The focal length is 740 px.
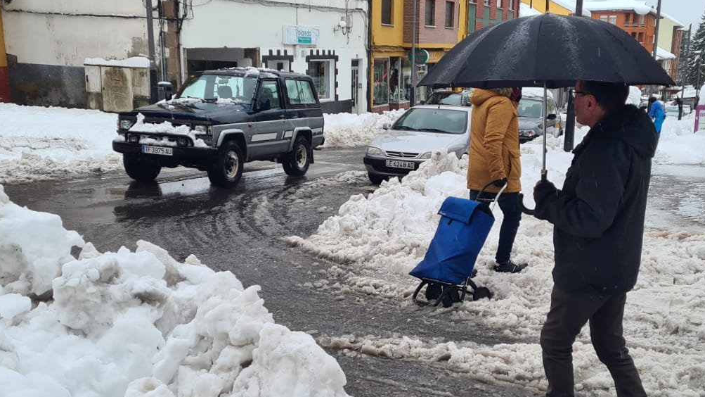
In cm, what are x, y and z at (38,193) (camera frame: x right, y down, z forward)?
(-476, -5, 1189)

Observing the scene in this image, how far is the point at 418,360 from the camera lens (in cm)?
508

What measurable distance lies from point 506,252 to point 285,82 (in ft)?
28.1

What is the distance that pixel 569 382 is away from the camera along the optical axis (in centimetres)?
369

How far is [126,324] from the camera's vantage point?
4052 mm

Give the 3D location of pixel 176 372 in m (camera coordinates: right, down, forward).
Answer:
(-0.89, 0.89, 3.83)

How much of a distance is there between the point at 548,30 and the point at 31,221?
3.15 meters

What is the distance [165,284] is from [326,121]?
67.3 feet

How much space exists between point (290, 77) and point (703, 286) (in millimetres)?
10119

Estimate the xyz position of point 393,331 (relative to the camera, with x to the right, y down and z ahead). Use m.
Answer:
(0.32, 1.03, 5.70)

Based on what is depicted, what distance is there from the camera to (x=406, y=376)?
4792 mm

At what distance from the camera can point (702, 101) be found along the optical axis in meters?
21.2

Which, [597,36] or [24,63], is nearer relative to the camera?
[597,36]

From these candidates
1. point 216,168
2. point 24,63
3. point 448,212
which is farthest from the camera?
point 24,63

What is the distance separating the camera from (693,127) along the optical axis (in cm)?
2441

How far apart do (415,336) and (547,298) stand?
145 cm

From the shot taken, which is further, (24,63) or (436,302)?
(24,63)

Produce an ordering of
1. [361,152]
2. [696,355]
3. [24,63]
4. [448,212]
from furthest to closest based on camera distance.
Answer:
[24,63] > [361,152] > [448,212] > [696,355]

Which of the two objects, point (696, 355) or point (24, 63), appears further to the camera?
point (24, 63)

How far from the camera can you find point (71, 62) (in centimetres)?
2422

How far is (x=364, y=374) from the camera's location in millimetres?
4850

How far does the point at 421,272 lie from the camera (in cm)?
621

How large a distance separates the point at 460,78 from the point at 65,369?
2444mm
